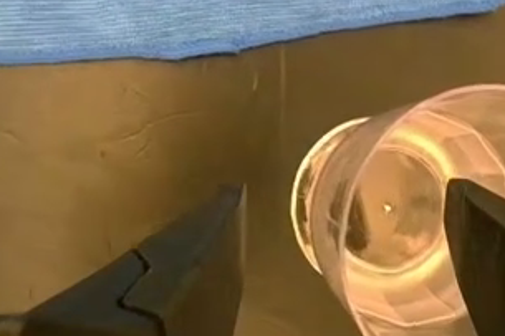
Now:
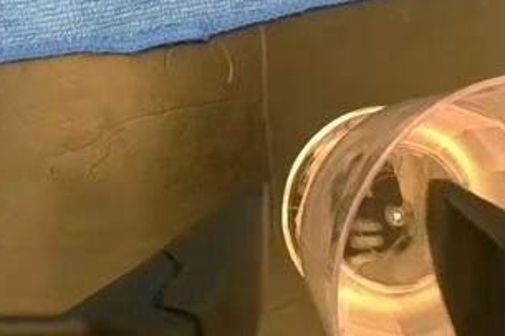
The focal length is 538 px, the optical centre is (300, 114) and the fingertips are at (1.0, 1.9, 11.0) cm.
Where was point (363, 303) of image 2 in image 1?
[358, 280]
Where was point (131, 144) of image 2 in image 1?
[169, 136]
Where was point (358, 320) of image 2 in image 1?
[356, 293]
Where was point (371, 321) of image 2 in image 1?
[364, 294]
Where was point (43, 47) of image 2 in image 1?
[103, 51]
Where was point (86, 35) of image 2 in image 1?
[139, 43]
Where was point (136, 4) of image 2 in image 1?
[181, 20]
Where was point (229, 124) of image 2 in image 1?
[251, 125]
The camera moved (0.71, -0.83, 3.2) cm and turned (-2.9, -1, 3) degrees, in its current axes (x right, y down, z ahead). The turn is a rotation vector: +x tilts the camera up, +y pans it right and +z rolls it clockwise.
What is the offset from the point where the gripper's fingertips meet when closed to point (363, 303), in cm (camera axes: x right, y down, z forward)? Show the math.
Same point in image 1: (358, 280)
Lens distortion: small
Corrected for the turn = (358, 280) rotated by (2.9, 1, -3) degrees = (374, 247)
Parallax in y = 247 - 303 = -56 px
Pixels from centre = 247 - 114 = 133 px
Depth = (focal length · move down - pixels from centre · move ahead) / parallax = (538 · (-0.83) - 133 · 3.2) / (-56) = (-446.54 - 425.6) / (-56) = -872.14 / (-56) = 15.6 cm
Right of the camera = (x - centre x) · depth / focal length = (363 - 300) · 15.6 / 538 = 1.8 cm
Down from the camera = (y - centre y) · depth / focal length = (303 - 114) · 15.6 / 538 = 5.5 cm
From the fingertips = (right, down, depth) - fingertips = (1.8, 5.5, 15.6) - (1.0, 1.9, 11.0) = (0.8, 3.6, 4.6) cm
Is that point where the fingertips would close? no
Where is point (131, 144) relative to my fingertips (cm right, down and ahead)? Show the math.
Same point in image 1: (169, 136)
Lens distortion: small
Corrected for the turn = (169, 136) rotated by (2.9, 1, -3) degrees = (180, 115)
Parallax in x = 180 - 131 = 49 px
Pixels from centre = 180 - 300 = -120 px
Depth = (focal length · move right - pixels from centre · move ahead) / parallax = (538 · 0.71 - (-120) · 3.2) / 49 = (381.98 - (-384)) / 49 = 765.98 / 49 = 15.6 cm
Right of the camera = (x - centre x) · depth / focal length = (131 - 300) · 15.6 / 538 = -4.9 cm
Down from the camera = (y - centre y) · depth / focal length = (144 - 114) · 15.6 / 538 = 0.9 cm
From the fingertips = (right, down, depth) - fingertips = (-4.9, 0.9, 15.6) - (1.0, 1.9, 11.0) = (-5.9, -1.0, 4.6) cm
Is that point where the fingertips would close? no
